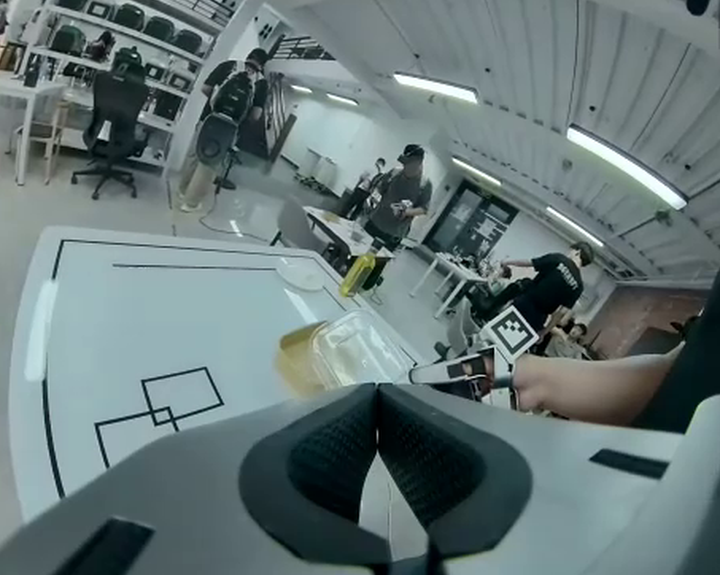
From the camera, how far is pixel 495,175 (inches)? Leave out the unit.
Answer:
162.4
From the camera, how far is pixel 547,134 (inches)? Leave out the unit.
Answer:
87.3
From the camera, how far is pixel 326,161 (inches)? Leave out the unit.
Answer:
194.8
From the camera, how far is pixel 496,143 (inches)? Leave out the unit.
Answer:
135.7
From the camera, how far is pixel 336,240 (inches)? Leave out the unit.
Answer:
71.3
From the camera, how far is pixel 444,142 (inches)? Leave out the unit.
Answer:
166.4
